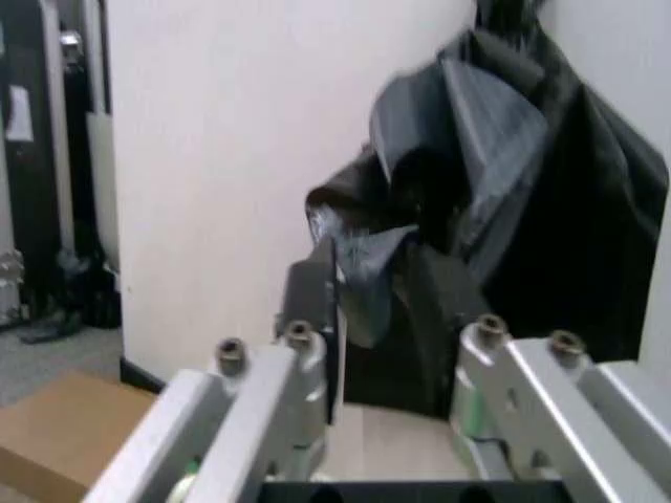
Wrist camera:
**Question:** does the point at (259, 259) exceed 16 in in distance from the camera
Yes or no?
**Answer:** yes

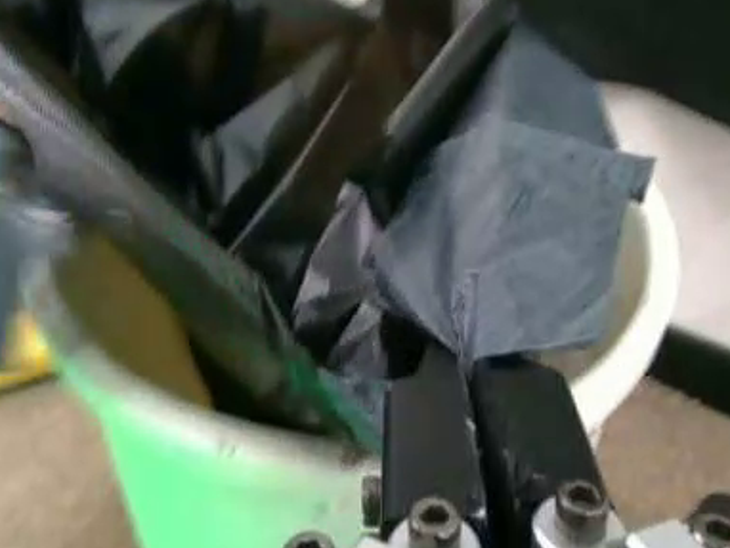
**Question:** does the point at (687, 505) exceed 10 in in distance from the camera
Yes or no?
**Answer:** yes

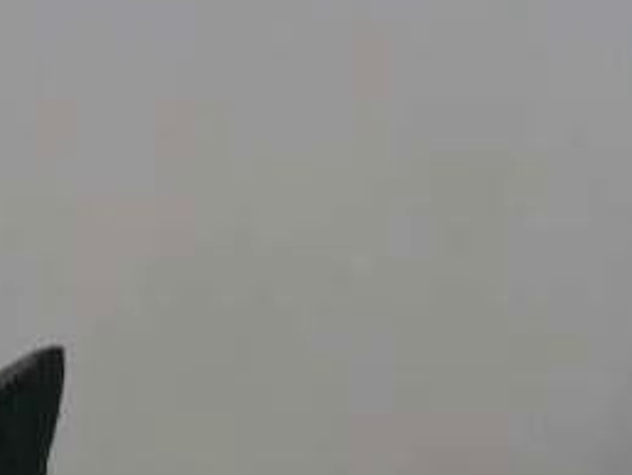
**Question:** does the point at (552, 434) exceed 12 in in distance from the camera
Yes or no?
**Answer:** yes

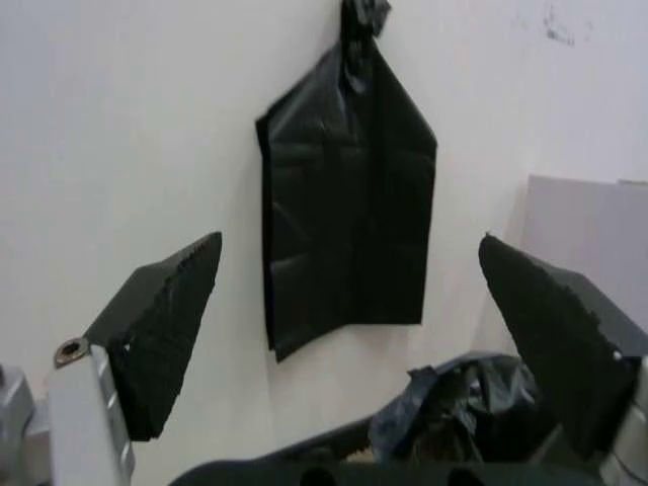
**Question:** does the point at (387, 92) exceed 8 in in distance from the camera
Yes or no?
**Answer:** yes

